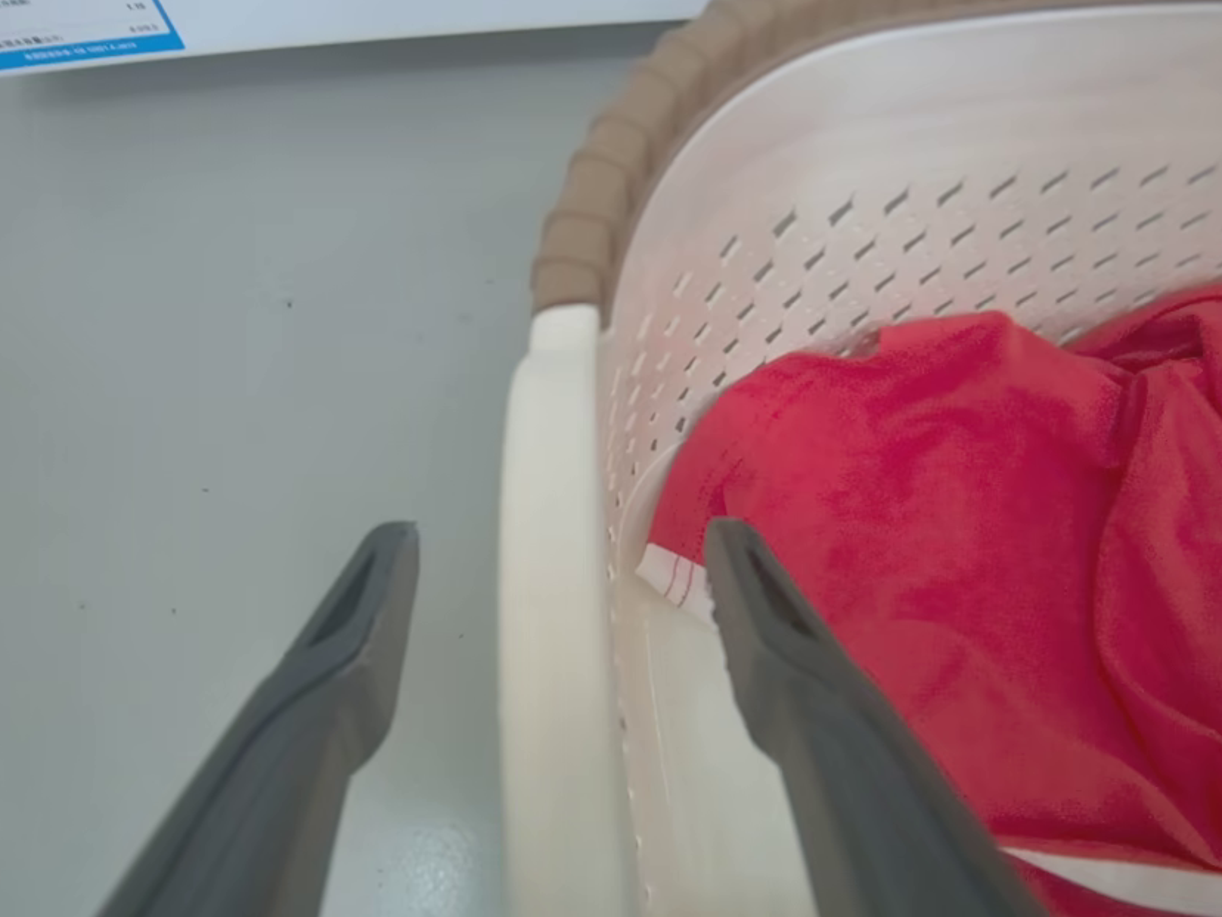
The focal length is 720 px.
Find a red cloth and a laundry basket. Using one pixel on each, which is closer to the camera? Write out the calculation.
Red cloth: at (1144, 542), depth ≈ 17.3 cm
Laundry basket: at (1045, 121), depth ≈ 14.6 cm
Comparison: 14.6 < 17.3
Closer: laundry basket
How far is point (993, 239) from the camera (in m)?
0.172
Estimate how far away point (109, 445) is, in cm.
24.2
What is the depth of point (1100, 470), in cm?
18.7
